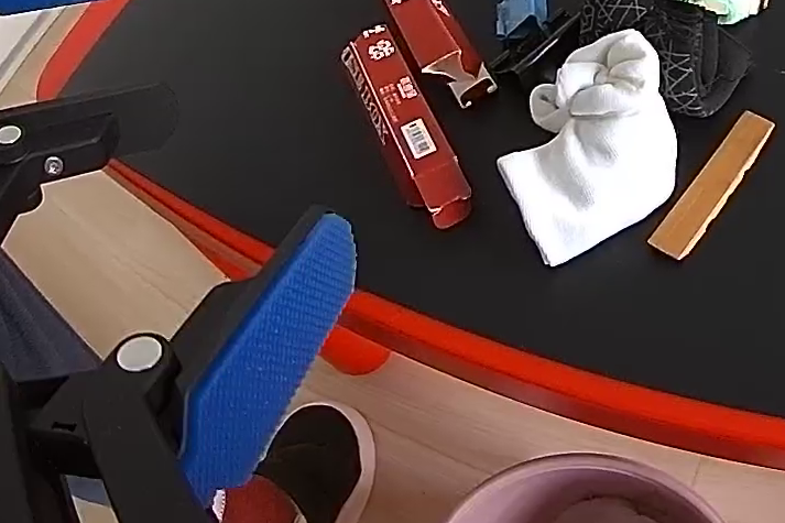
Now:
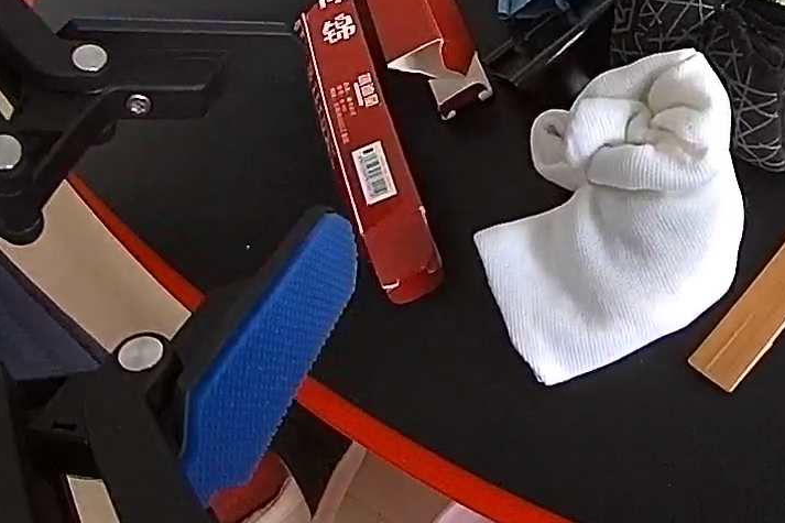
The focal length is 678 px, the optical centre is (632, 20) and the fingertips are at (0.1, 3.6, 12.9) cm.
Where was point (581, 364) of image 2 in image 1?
[576, 246]
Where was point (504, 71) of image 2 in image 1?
[505, 69]
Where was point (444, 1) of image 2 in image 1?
[455, 29]
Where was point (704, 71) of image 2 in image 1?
[640, 40]
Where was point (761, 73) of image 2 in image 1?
[678, 42]
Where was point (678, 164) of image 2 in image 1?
[628, 93]
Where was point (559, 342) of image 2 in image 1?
[560, 227]
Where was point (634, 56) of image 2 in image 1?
[595, 39]
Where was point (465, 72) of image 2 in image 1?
[476, 73]
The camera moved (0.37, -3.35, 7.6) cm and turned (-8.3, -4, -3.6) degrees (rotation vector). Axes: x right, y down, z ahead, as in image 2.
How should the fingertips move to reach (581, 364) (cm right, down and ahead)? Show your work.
Same point in image 1: (576, 246)
Lens distortion: too large to triangulate
Depth by eye ~ 12.2 cm
Right of the camera ~ -1.0 cm
Down from the camera ~ 6.8 cm
Offset = (right, down, depth) - fingertips = (-1.0, 6.8, 12.2) - (0.1, 3.6, 12.9) = (-1.1, 3.2, -0.7) cm
Is that point where the fingertips would close? no
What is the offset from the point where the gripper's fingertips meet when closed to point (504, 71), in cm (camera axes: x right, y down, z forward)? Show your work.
Same point in image 1: (505, 69)
Lens distortion: small
With the camera's turn undone = (505, 69) rotated by (8.3, 4, 3.6) degrees = (554, -36)
Shift in y = -36 - 71 = -107 px
Pixels from centre = -36 - 20 = -56 px
Depth = (focal length * move down - pixels from centre * move ahead) / shift = (678 * (-3.35) - (-56) * 7.6) / (-107) = (-2271.3 - (-425.6)) / (-107) = -1845.7 / (-107) = 17.2 cm
Right of the camera = (x - centre x) * depth / focal length = (504 - 632) * 17.2 / 678 = -3.2 cm
Down from the camera = (y - centre y) * depth / focal length = (71 - 20) * 17.2 / 678 = 1.3 cm
Offset = (right, down, depth) - fingertips = (-3.2, 1.3, 17.2) - (0.1, 3.6, 12.9) = (-3.3, -2.3, 4.3) cm
Is that point where the fingertips would close? no
